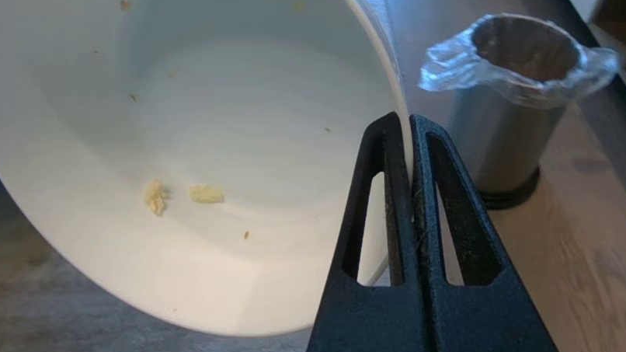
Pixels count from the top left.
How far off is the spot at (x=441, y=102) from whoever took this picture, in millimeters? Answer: 1158 mm.
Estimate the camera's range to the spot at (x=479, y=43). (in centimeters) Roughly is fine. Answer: 83 cm.
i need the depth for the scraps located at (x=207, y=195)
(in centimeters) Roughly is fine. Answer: 19 cm.
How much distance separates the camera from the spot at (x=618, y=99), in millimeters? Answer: 1154 mm.
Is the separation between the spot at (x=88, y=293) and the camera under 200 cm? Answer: Yes.
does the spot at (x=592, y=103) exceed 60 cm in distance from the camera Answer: Yes.
